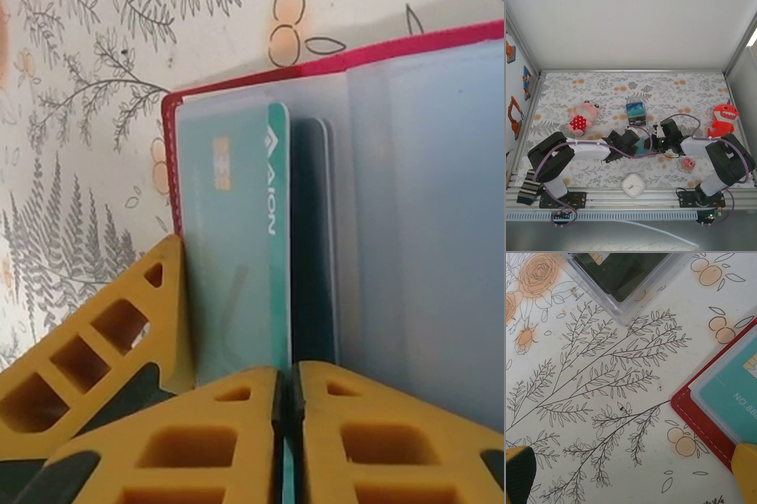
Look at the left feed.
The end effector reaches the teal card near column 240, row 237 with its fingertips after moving 1.0 cm to the left, 1.3 cm up and 3.0 cm forward.
